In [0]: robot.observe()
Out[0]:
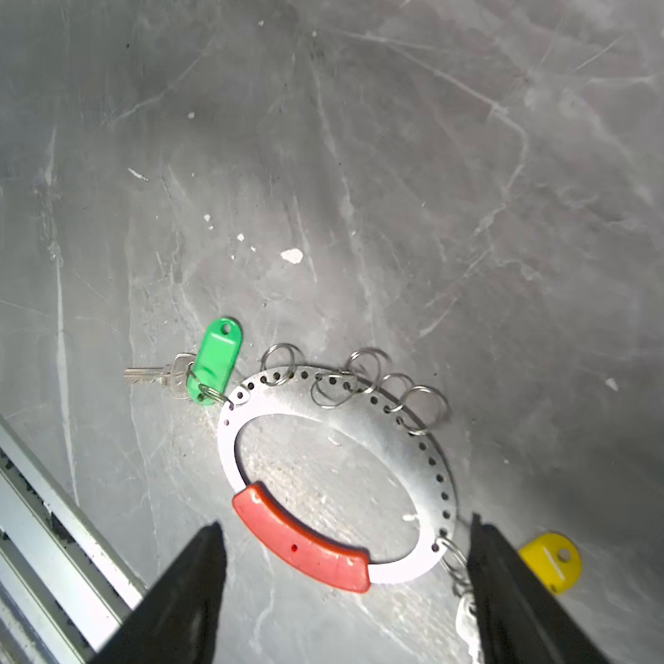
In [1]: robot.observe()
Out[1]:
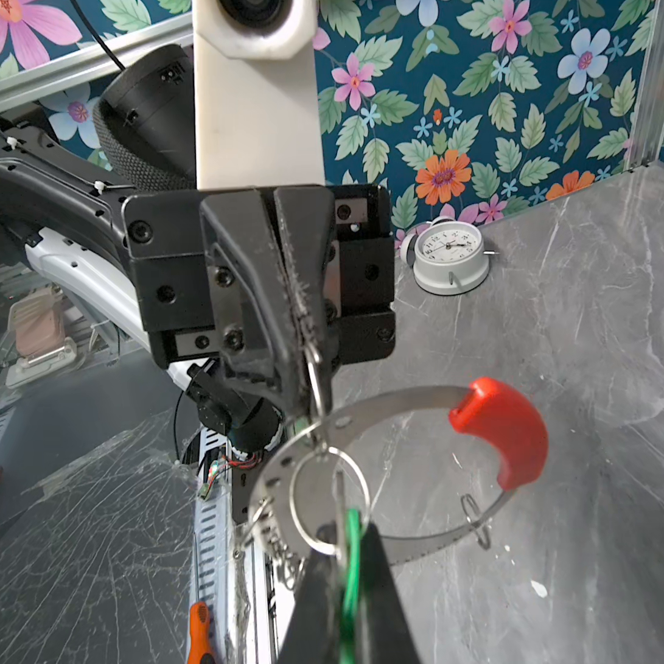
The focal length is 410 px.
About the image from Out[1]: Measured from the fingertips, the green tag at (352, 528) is 1.2cm away.
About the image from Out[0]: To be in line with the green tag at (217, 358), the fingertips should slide 7.1cm to the left.
